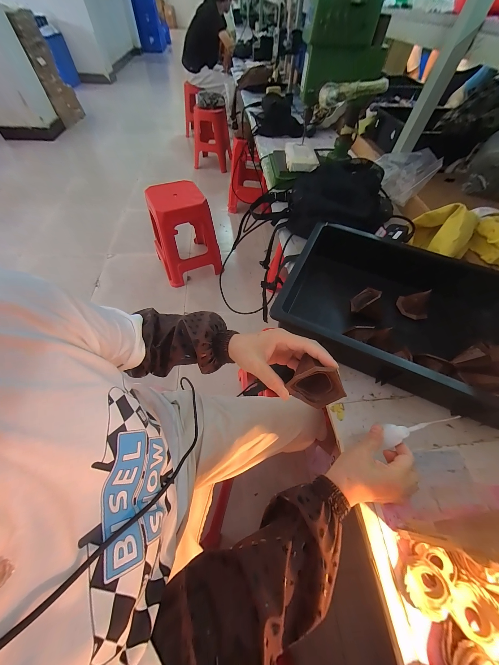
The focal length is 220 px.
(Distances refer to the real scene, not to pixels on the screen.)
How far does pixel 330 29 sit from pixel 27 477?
3.316 ft

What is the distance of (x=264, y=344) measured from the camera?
28.6 cm

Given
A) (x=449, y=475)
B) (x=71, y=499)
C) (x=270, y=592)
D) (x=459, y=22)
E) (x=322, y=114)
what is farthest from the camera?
(x=322, y=114)

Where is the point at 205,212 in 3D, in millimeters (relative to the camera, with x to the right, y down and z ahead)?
(-240, -659, 1194)

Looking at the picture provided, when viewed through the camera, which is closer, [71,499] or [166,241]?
[71,499]

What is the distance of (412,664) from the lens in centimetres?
23.8

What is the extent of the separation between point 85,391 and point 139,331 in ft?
0.516

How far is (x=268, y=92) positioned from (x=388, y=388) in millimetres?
1718

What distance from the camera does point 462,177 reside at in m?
0.739

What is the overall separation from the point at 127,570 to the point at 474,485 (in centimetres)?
46.2

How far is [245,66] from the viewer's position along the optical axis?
168.5 centimetres

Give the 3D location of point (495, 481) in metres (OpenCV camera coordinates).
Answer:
(0.370, 0.225, 0.328)

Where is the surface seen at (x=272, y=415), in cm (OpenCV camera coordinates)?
(4.8, 17.5, 45.9)

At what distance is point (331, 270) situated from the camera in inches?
23.38

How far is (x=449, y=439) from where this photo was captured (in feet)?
1.175

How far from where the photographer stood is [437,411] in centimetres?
38.3

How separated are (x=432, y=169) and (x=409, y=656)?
0.997 m

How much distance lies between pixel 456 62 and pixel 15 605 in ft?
3.814

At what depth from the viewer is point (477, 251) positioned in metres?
0.514

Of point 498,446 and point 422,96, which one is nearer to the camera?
point 498,446

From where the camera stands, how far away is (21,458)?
0.162 metres

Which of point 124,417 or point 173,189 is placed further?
point 173,189

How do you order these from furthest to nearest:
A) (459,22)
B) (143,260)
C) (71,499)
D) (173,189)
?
(143,260) → (173,189) → (459,22) → (71,499)
